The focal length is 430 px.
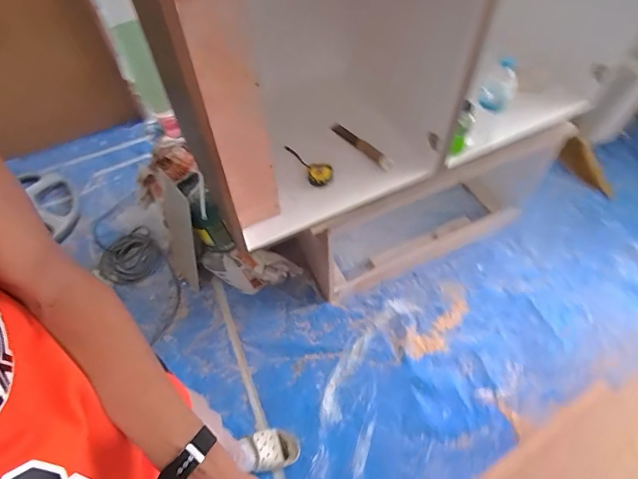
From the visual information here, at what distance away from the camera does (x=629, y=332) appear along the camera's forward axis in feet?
4.869

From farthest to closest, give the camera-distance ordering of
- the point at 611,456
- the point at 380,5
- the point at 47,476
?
the point at 380,5 → the point at 611,456 → the point at 47,476

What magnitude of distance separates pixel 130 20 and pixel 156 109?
41.0cm

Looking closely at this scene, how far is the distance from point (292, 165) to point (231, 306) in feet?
2.074

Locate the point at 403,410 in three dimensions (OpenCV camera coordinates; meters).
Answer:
(0.275, 0.556, 1.393)

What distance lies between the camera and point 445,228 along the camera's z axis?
1.782 metres

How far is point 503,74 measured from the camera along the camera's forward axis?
3.724 feet

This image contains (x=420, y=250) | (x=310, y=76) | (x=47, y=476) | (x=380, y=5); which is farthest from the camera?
(x=420, y=250)

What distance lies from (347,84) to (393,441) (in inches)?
43.93

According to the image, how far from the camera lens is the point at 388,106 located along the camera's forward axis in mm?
1264

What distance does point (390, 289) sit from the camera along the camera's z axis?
161.7 centimetres

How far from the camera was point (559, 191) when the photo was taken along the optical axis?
6.059ft

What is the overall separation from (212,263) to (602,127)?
171.6cm

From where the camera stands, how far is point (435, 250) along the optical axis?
1701mm

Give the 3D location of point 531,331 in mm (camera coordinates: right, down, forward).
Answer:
(742, 320, 1497)

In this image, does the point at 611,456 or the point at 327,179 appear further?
the point at 327,179

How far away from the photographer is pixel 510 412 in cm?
135.2

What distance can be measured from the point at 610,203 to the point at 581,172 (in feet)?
0.583

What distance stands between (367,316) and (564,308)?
720 mm

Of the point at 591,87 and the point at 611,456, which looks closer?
the point at 611,456

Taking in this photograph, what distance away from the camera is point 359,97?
1.297m

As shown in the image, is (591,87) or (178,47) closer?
(178,47)

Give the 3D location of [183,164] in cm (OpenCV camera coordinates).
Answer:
(-46.7, -25.8, 147.5)
